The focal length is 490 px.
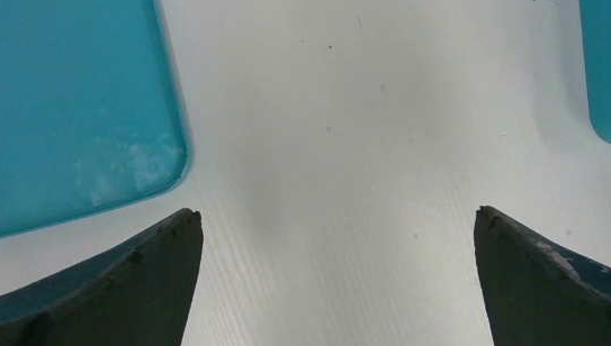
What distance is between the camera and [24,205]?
30.3 centimetres

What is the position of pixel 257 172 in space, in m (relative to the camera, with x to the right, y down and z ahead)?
(-0.029, -0.001, 0.305)

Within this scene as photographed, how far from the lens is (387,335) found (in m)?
0.30

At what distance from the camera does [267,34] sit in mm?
307

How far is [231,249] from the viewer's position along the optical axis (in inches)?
11.98

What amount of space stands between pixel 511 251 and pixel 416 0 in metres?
0.24

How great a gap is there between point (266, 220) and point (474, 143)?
0.14 m

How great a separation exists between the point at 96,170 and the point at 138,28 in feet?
0.30

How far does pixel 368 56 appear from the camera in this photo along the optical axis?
0.31 metres

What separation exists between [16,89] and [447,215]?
275 millimetres

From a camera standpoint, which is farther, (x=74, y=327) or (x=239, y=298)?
(x=239, y=298)

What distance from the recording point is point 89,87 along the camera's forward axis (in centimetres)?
30.4

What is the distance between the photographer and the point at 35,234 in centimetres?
30.4

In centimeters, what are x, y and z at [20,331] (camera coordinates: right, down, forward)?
(-3.8, 2.1, 6.9)

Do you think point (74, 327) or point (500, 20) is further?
point (500, 20)

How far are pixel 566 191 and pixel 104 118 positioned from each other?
0.30 meters

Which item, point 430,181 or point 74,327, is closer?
point 74,327

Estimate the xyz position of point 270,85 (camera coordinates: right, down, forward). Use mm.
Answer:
(-21, -55, 306)

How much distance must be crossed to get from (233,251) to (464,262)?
0.476ft

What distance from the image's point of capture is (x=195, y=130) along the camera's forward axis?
30.6cm

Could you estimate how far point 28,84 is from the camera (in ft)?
1.00
